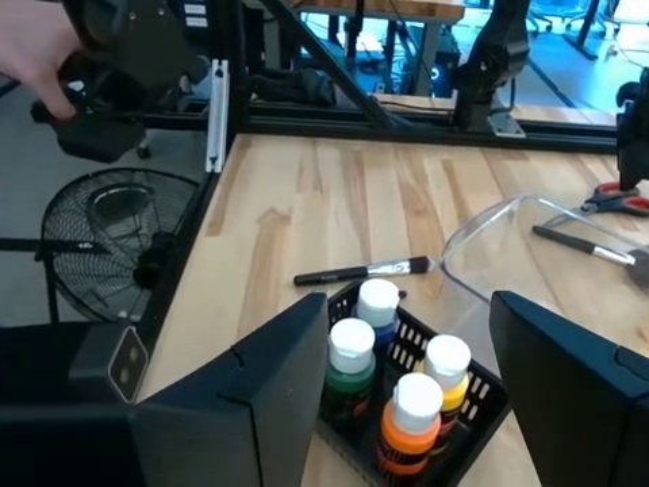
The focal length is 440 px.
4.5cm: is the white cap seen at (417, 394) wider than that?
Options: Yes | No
No
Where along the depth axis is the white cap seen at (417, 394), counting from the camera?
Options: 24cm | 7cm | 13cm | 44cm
24cm
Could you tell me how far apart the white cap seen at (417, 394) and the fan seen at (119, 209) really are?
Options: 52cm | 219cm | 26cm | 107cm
107cm
